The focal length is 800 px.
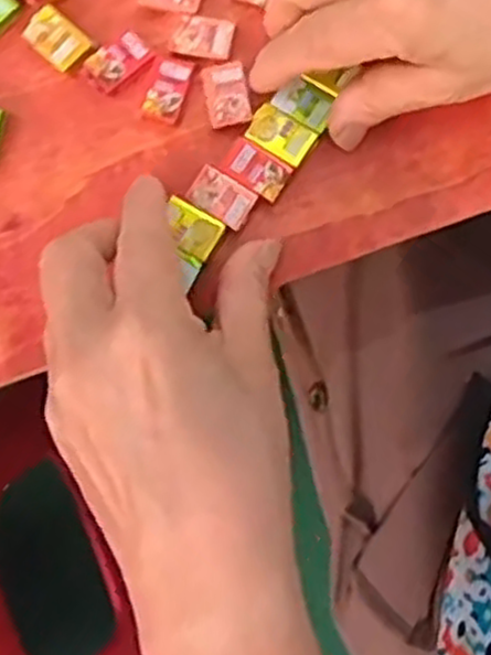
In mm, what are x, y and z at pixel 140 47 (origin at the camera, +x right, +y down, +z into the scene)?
(-43, -113, 313)

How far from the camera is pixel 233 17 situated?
12.48 inches

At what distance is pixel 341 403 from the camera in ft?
1.30

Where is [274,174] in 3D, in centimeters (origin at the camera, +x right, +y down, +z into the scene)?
(1.1, -6.0, 30.9)

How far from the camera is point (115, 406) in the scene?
0.25 meters

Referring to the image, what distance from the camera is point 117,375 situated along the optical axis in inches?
9.62

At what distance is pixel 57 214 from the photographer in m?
0.32

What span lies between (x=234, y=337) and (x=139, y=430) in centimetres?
4.4

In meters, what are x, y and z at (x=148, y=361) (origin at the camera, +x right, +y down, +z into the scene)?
(-0.028, 0.008, 0.244)

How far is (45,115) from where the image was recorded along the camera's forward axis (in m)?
0.32

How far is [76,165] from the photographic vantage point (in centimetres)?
32.3

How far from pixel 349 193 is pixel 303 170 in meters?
0.02

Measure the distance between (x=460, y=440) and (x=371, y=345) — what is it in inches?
2.26

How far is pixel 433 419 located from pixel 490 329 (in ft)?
0.16

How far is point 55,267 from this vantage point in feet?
0.88

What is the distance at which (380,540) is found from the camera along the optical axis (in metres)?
0.38

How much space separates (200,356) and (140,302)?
2.4 cm
